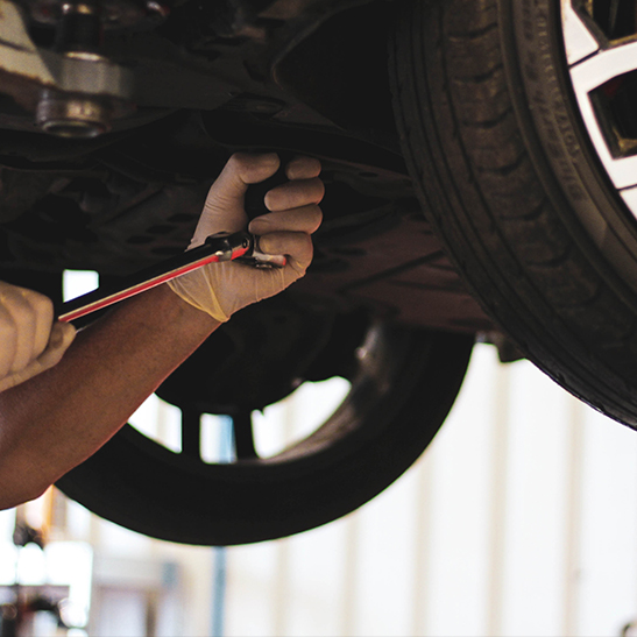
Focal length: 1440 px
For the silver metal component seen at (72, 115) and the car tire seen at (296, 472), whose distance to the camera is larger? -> The car tire.
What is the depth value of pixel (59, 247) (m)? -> 1.77 m.
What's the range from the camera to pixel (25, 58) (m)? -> 1.08 m.
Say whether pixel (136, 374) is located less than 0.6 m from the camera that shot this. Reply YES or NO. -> NO.
